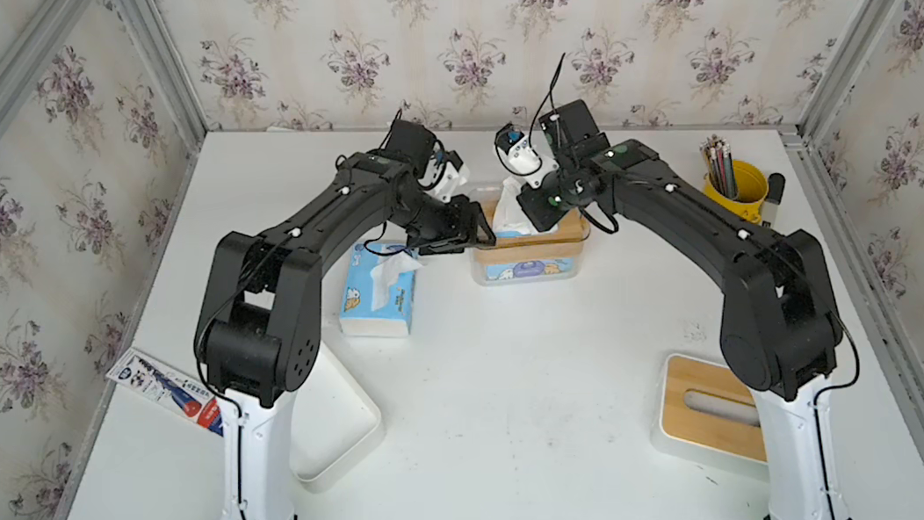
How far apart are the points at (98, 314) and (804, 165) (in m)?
1.228
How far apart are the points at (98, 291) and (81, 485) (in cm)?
27.2
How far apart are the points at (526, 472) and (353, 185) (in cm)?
44.8
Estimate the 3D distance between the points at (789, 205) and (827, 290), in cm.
56.6
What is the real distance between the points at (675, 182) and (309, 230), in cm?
37.3
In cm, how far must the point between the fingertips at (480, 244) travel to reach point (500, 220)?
5.5
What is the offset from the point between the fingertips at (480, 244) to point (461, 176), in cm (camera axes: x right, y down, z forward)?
-2.8, -10.1, -2.1
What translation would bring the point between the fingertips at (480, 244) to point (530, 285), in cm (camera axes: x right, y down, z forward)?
7.8, 6.7, 4.5
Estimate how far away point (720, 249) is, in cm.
59.3
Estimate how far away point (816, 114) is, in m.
1.232
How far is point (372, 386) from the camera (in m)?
0.921
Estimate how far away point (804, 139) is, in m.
1.276
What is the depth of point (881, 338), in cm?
98.3
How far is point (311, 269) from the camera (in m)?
0.546
